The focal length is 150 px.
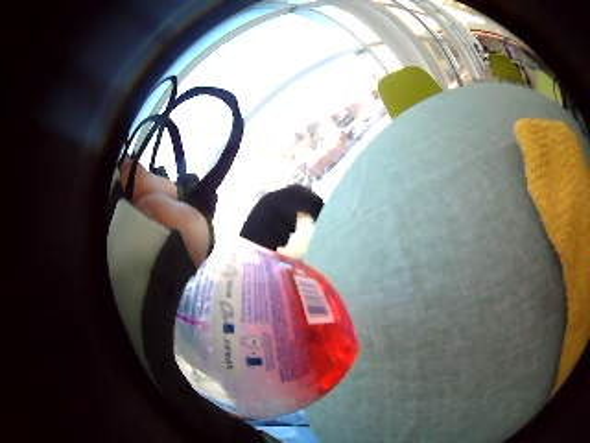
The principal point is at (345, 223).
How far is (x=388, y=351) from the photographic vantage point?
103 mm

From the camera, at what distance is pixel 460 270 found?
9.6 cm

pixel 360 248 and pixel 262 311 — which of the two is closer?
pixel 262 311

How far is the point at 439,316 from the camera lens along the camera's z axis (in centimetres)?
9.0

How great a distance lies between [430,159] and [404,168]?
44 millimetres

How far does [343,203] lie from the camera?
30.5 centimetres

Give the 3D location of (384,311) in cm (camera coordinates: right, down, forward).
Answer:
(3.8, 8.7, 13.1)

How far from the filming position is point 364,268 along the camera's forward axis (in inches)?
7.12

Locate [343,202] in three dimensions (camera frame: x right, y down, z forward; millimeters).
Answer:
(-4, -44, 309)

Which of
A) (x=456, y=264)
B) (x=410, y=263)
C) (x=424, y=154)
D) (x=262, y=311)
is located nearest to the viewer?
(x=262, y=311)

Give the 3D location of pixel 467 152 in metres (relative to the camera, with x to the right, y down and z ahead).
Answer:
(0.147, -0.086, 0.129)

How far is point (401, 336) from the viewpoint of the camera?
104mm

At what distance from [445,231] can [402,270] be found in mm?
56

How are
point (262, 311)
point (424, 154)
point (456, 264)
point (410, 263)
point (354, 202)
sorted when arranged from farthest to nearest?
point (354, 202) → point (424, 154) → point (410, 263) → point (456, 264) → point (262, 311)

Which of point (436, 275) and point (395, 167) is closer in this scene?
point (436, 275)

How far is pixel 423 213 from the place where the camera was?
152mm

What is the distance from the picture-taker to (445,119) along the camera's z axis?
183mm

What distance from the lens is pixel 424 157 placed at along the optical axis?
185 millimetres

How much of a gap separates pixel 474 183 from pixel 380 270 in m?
0.139

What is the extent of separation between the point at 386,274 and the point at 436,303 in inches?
2.50

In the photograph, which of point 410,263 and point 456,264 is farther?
point 410,263

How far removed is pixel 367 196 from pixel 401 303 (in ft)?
0.576

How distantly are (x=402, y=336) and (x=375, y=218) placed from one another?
0.498ft
